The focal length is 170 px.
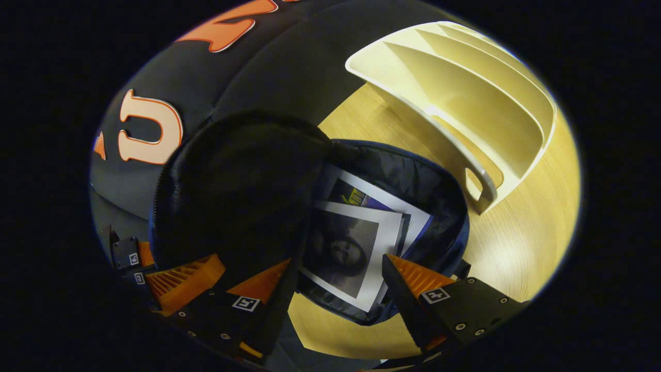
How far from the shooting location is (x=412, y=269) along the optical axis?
0.105 m

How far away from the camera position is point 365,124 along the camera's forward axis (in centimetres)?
36.7

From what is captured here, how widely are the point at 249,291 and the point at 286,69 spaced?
1.418 ft

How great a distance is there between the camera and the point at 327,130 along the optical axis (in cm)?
46.4

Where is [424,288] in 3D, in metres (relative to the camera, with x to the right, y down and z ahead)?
(0.060, 0.072, 0.076)

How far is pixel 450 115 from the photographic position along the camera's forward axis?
208 mm

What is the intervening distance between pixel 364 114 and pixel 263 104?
0.852 ft

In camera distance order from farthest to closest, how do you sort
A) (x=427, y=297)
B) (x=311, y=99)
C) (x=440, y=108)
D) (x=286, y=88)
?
(x=311, y=99) → (x=286, y=88) → (x=440, y=108) → (x=427, y=297)

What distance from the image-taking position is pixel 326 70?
306 millimetres

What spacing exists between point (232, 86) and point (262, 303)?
41.8cm

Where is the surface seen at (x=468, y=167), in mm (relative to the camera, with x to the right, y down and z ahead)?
(109, -21, 96)

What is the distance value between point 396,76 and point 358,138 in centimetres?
20.7

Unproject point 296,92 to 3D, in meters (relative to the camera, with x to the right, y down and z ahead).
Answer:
(-0.090, -0.282, 0.342)

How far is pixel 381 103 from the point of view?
346 millimetres

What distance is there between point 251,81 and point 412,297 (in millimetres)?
455

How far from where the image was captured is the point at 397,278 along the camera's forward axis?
0.327ft

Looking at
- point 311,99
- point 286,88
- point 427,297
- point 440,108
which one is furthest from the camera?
point 311,99

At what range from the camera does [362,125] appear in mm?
372

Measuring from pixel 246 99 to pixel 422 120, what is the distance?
0.374 meters

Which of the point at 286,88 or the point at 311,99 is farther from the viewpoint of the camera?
the point at 311,99

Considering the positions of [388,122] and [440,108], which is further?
[388,122]

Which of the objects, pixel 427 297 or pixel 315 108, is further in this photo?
pixel 315 108

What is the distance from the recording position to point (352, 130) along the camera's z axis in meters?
0.393
